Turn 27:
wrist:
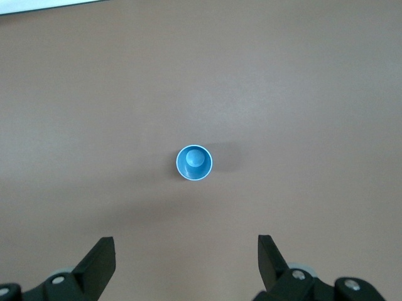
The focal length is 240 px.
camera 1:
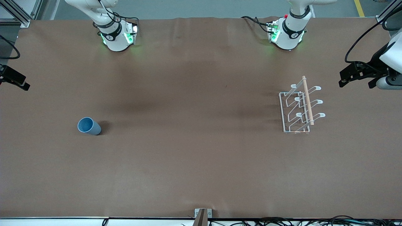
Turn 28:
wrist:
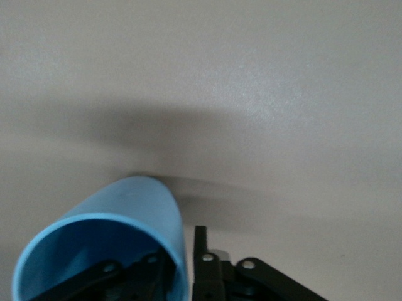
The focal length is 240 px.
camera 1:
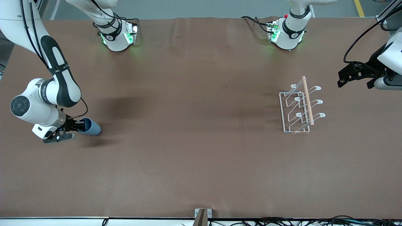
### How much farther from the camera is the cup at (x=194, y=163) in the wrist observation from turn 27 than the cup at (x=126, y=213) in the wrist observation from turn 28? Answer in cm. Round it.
51

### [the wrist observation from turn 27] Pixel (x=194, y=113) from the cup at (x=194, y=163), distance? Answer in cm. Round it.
13

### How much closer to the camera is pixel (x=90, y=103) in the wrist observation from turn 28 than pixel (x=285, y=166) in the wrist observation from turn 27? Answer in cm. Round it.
44

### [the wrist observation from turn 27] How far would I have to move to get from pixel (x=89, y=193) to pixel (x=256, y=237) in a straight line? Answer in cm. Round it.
45

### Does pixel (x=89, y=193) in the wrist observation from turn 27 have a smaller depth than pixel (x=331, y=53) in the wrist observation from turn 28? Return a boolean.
false

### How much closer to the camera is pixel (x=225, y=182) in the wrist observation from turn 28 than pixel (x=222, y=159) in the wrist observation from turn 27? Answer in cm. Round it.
43

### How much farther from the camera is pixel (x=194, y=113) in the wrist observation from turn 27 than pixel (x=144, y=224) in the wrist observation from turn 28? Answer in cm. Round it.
50

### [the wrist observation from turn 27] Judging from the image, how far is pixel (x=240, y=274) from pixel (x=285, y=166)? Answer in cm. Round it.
31

